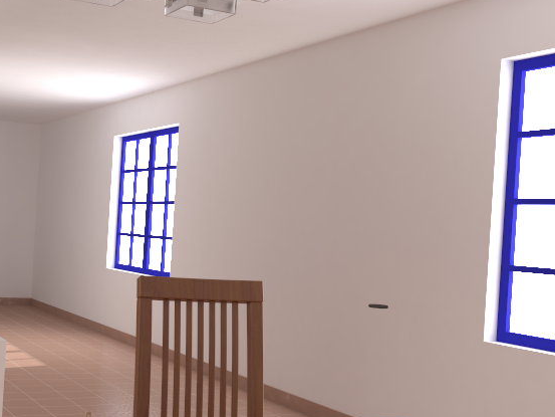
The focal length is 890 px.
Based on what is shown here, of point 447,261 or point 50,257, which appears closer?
point 447,261

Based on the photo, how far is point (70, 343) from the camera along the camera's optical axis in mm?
8549

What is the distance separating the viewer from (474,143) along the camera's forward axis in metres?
4.76

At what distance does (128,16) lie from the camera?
559 cm

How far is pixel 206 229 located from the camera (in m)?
7.44

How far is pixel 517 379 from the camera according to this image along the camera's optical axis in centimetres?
439

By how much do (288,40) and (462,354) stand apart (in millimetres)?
2495

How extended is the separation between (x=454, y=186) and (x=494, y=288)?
600mm

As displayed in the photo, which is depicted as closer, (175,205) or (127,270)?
(175,205)

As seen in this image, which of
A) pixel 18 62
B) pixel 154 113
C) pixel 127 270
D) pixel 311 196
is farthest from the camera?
pixel 127 270

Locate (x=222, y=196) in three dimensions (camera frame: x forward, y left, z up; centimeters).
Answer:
(723, 45, 10)

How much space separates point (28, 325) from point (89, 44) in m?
4.35

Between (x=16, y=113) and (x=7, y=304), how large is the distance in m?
2.72

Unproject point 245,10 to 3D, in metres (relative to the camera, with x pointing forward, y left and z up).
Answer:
(5.31, 0.19, 1.17)

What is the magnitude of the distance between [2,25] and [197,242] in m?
2.51

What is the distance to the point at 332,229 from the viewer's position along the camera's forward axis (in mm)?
5828

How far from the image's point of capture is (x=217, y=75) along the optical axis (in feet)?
24.5

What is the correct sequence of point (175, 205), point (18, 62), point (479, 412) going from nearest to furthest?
point (479, 412) → point (18, 62) → point (175, 205)

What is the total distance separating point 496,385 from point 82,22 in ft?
11.2

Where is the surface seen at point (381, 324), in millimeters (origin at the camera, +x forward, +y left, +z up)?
(5319, -614, -684)

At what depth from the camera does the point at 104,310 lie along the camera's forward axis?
9.46 metres

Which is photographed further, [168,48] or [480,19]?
[168,48]

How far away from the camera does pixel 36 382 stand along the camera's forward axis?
6.35 meters
